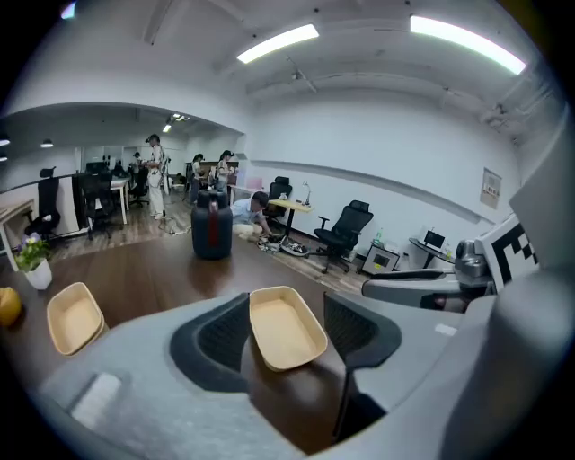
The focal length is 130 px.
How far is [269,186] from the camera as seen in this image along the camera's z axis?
10.073 feet

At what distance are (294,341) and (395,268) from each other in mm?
2596

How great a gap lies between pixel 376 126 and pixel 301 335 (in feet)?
8.859

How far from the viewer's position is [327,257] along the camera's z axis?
2.084 m

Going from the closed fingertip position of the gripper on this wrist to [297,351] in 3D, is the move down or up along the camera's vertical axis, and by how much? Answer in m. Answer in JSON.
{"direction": "down", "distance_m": 0.173}

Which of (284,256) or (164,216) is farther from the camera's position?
(164,216)

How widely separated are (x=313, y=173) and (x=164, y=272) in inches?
102.94

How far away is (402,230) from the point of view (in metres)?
1.801

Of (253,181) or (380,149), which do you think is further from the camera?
(253,181)

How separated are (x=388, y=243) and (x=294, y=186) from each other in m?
2.017

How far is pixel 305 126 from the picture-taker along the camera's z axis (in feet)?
7.288

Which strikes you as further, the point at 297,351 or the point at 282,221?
the point at 282,221

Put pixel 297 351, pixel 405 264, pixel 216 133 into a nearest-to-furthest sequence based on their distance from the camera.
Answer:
1. pixel 297 351
2. pixel 405 264
3. pixel 216 133

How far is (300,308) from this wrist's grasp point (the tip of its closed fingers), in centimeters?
20.4

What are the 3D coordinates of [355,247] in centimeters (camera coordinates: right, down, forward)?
(117.3, 31.5, 215.0)

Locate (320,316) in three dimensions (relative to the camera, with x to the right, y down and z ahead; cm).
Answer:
(8.2, 21.2, 28.9)

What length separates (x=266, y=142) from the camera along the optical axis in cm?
276.2

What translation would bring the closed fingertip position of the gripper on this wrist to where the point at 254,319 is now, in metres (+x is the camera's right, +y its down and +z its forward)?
(-0.074, 0.135, 0.138)

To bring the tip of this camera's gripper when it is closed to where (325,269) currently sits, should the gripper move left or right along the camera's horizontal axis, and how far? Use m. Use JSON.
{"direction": "right", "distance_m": 0.503}

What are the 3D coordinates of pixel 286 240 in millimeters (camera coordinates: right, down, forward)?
(-5, 175, 2080)

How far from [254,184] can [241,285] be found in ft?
9.285

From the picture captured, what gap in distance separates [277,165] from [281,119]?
3.357 feet

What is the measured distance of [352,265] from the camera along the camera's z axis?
2001mm

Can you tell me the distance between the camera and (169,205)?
3.017 metres

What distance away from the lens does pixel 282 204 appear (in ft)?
6.216

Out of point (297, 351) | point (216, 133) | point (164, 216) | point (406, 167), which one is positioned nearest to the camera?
point (297, 351)

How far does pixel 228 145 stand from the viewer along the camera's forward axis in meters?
3.447
